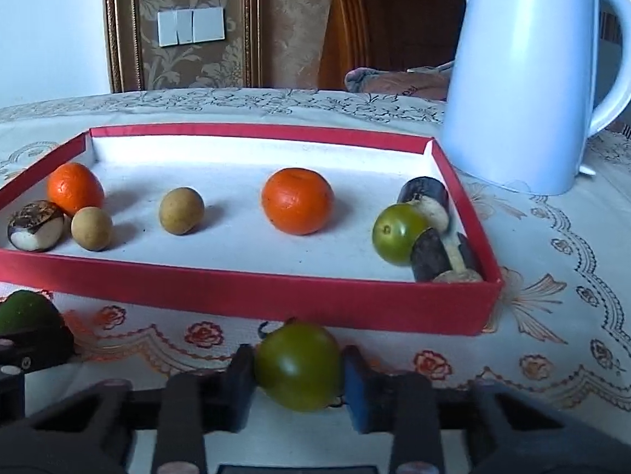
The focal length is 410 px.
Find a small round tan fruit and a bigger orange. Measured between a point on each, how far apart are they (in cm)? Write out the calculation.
Small round tan fruit: pixel (180, 211), depth ≈ 24.0 cm
Bigger orange: pixel (296, 196), depth ≈ 23.3 cm
Difference across the image ≈ 7.1 cm
Depth difference = 24.0 − 23.3 = 0.7 cm
Distance = √(difference across the image² + depth difference²) = √(7.1² + 0.7²) = 7.1 cm
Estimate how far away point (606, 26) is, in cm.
219.6
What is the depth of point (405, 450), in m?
0.063
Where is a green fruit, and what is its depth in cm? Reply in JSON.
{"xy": [299, 357], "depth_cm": 12.3}
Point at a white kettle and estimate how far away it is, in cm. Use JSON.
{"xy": [521, 117], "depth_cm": 30.2}
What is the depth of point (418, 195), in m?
0.230
